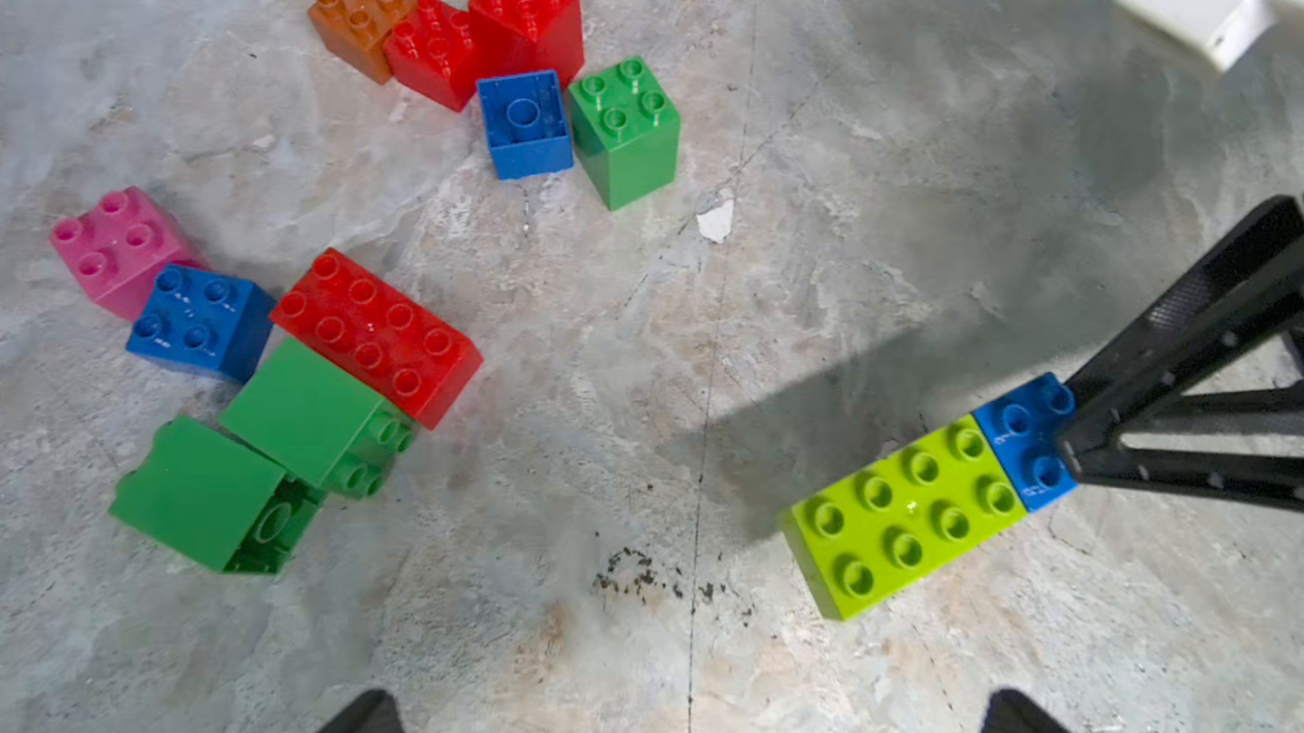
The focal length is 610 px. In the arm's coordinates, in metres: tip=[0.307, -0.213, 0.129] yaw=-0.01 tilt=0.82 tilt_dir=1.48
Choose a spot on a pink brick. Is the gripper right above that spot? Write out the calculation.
Pink brick: at (124, 239)
Where the gripper would land: (658, 647)
Error right in the picture ≈ -0.188 m
Error up in the picture ≈ 0.125 m
Picture right, in the arm's axes = (cos(yaw), sin(yaw)) = (cos(-0.01), sin(-0.01)) = (1.000, -0.010)
Picture up, in the arm's axes = (-sin(yaw), cos(yaw)) = (0.010, 1.000)
Move = error right × picture right + error up × picture up = -0.188 × (1.000, -0.010) + 0.125 × (0.010, 1.000) = (-0.187, 0.127) m
Target = tip + move = (0.307, -0.213) + (-0.187, 0.127) = (0.120, -0.086) m
Distance to move = √((-0.187)² + 0.127²) = 0.226 m
Lined up (within 0.02 m)? 0.226 ≥ 0.02, so no
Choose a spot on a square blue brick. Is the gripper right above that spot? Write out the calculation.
Square blue brick: at (203, 325)
Where the gripper would land: (658, 647)
Error right in the picture ≈ -0.156 m
Error up in the picture ≈ 0.095 m
Picture right, in the arm's axes = (cos(yaw), sin(yaw)) = (cos(-0.01), sin(-0.01)) = (1.000, -0.010)
Picture up, in the arm's axes = (-sin(yaw), cos(yaw)) = (0.010, 1.000)
Move = error right × picture right + error up × picture up = -0.156 × (1.000, -0.010) + 0.095 × (0.010, 1.000) = (-0.155, 0.097) m
Target = tip + move = (0.307, -0.213) + (-0.155, 0.097) = (0.152, -0.116) m
Distance to move = √((-0.155)² + 0.097²) = 0.183 m
Lined up (within 0.02 m)? 0.183 ≥ 0.02, so no
